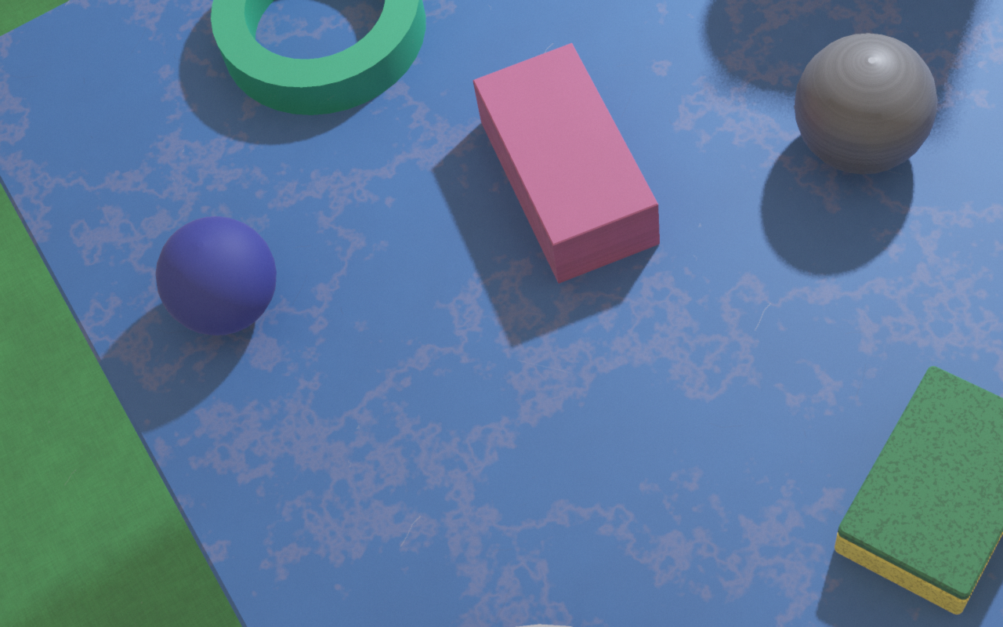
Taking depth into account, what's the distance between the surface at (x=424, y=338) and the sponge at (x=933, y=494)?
The distance is about 246 millimeters.
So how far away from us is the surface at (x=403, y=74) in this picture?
Close to 839 millimeters.
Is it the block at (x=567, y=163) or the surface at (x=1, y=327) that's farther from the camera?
The surface at (x=1, y=327) lies farther out.
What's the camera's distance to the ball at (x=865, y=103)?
727 millimeters from the camera.
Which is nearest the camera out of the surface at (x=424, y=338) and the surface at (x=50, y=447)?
Should be the surface at (x=424, y=338).
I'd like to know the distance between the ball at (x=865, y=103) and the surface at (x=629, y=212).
roughly 118 millimeters
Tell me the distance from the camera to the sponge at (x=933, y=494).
About 668 millimeters from the camera.
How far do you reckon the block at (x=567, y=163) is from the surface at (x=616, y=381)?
Straight line: 107 millimeters.
